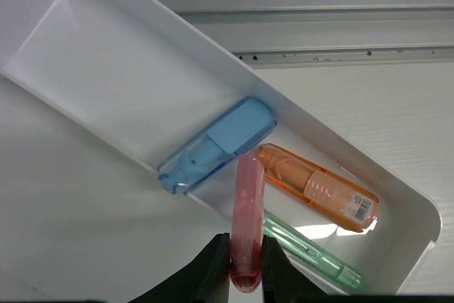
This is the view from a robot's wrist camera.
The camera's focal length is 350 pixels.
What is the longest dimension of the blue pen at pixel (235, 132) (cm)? 7.7
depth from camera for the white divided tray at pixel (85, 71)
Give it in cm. 20.7
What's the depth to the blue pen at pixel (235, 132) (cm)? 20.9
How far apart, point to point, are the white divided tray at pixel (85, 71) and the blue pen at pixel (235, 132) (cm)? 9.7
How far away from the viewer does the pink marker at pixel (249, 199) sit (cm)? 14.3
